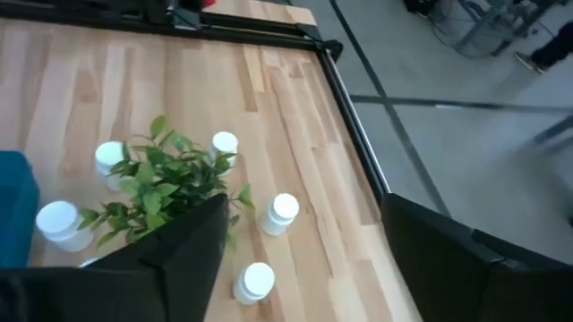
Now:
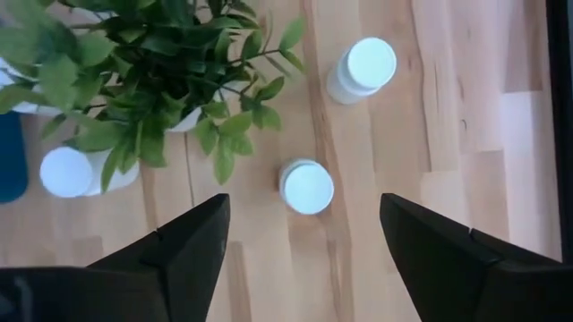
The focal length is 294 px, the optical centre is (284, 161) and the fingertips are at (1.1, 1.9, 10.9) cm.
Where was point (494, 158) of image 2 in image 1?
[368, 265]
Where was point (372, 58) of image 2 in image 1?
[286, 202]
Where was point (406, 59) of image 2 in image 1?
[304, 208]
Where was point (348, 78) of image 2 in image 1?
[275, 214]
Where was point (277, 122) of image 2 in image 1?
[234, 245]
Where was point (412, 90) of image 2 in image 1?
[311, 226]
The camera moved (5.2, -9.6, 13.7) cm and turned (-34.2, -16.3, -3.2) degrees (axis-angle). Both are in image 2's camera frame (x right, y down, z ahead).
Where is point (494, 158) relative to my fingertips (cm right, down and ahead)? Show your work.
Same point in image 1: (368, 265)
Lens distortion: small
Corrected for the turn = (368, 265) rotated by (34.2, 16.3, 3.2) degrees = (465, 92)
Disparity in y = 92 − 158 = -66 px
Pixels from centre = 92 − 161 = -69 px
Depth = (focal length × move down − pixels from centre × move ahead) ÷ disparity = (294 × (-9.6) − (-69) × 13.7) ÷ (-66) = (-2822.4 − (-945.3)) ÷ (-66) = -1877.1 ÷ (-66) = 28.4 cm
Right of the camera ≈ 20.6 cm
Down from the camera ≈ -0.2 cm
Offset = (right, down, depth) − fingertips = (20.6, -0.2, 28.4) − (1.1, 1.9, 10.9) = (19.5, -2.1, 17.5) cm
Would the fingertips close on that exact spot? no
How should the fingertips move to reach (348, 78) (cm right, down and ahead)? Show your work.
Same point in image 1: (275, 214)
Lens distortion: small
Corrected for the turn = (275, 214) rotated by (34.2, 16.3, 3.2) degrees = (368, 30)
Disparity in y = 30 − 78 = -48 px
Pixels from centre = 30 − 161 = -131 px
Depth = (focal length × move down − pixels from centre × move ahead) ÷ disparity = (294 × (-9.6) − (-131) × 13.7) ÷ (-48) = (-2822.4 − (-1794.7)) ÷ (-48) = -1027.7 ÷ (-48) = 21.4 cm
Right of the camera = (x − centre x) × depth ÷ focal length = (348 − 284) × 21.4 ÷ 294 = 4.7 cm
Down from the camera = (y − centre y) × depth ÷ focal length = (78 − 161) × 21.4 ÷ 294 = -6.0 cm
Offset = (right, down, depth) − fingertips = (4.7, -6.0, 21.4) − (1.1, 1.9, 10.9) = (3.6, -7.9, 10.5) cm
Would the fingertips close on that exact spot? no
